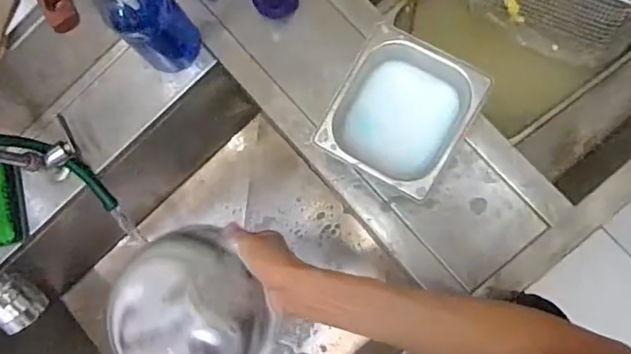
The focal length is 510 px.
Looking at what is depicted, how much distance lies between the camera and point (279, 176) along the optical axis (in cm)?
104.6

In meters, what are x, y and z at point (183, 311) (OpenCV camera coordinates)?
(-0.129, 0.130, 0.476)

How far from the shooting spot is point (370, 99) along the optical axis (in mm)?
688

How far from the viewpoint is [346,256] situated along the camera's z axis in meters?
1.032

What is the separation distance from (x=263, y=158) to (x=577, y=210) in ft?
1.908

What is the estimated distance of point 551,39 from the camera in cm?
85.9

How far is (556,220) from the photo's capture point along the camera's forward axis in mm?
692

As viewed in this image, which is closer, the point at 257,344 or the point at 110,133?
the point at 257,344

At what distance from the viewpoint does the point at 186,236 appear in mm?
531

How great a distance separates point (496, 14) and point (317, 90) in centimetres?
33.9

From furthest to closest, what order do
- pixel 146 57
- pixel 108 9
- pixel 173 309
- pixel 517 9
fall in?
1. pixel 517 9
2. pixel 146 57
3. pixel 108 9
4. pixel 173 309

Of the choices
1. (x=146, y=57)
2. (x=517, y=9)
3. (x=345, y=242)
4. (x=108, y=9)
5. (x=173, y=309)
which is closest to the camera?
(x=173, y=309)

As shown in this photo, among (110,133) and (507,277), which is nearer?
(507,277)

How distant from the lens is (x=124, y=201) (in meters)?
0.984

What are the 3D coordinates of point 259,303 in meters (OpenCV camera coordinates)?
(-0.058, 0.130, 0.506)

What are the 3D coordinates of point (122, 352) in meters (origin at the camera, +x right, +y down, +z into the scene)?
(-0.194, 0.177, 0.487)

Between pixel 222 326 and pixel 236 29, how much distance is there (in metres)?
0.472

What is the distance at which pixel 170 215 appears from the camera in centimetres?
104.5

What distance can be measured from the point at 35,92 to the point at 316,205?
1.786 feet

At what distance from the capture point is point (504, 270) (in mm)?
685

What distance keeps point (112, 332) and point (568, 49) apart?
2.613 ft

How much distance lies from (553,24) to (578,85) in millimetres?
115
